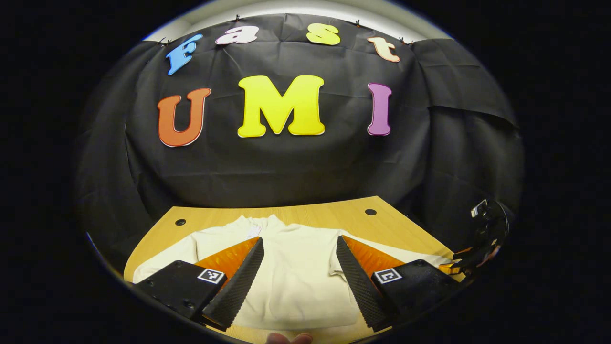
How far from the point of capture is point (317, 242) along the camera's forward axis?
0.400 m

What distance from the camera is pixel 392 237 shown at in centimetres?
40.9

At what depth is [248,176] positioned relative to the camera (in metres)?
0.599

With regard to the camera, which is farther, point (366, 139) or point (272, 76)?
point (366, 139)

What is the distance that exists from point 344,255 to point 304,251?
29.9cm

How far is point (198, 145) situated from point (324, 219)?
617 mm

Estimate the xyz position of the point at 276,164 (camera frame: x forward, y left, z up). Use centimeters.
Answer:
(60.9, 11.7, 4.6)

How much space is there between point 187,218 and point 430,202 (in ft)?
4.055

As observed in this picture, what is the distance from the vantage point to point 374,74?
0.540 m

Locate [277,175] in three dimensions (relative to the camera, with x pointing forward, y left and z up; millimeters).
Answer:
(626, 114, -4)

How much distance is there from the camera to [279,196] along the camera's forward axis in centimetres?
65.8

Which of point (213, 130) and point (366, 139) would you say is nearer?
point (213, 130)

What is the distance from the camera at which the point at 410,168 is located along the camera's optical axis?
2.383ft

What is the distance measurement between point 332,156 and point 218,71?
695 millimetres

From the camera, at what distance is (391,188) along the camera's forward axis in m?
0.755

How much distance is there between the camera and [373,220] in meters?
0.523

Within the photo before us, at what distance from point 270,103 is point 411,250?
764 millimetres

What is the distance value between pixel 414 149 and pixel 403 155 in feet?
0.308

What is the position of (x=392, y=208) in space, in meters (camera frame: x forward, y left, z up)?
(0.604, -0.399, -0.174)

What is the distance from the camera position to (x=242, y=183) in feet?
1.971
